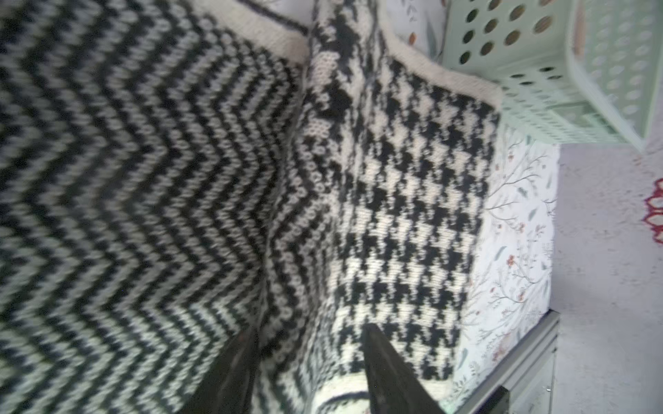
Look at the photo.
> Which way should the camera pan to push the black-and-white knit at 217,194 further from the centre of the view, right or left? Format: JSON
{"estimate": "right"}
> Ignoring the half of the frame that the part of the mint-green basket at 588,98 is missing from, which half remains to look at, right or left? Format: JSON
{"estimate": "right"}
